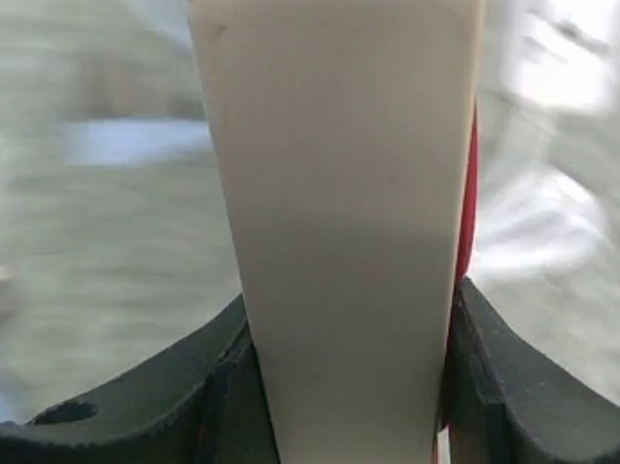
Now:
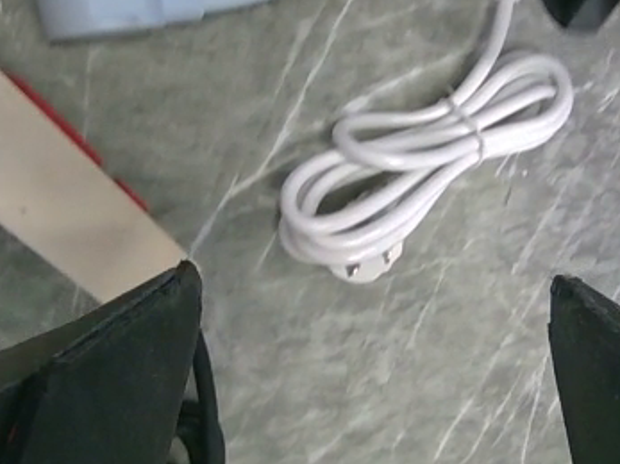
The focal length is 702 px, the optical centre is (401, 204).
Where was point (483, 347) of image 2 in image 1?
hidden
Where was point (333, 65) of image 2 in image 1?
hidden
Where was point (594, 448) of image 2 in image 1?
on the gripper
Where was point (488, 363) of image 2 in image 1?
out of view
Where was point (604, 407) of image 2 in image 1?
on the gripper
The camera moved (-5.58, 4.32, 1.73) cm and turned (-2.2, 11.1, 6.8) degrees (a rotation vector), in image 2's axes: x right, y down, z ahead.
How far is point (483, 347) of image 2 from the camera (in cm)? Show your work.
In image 1: hidden, so can't triangulate
Depth by eye ≈ 40.4 cm
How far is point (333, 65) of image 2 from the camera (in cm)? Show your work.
In image 1: hidden, so can't triangulate
Depth by eye ≈ 29.8 cm
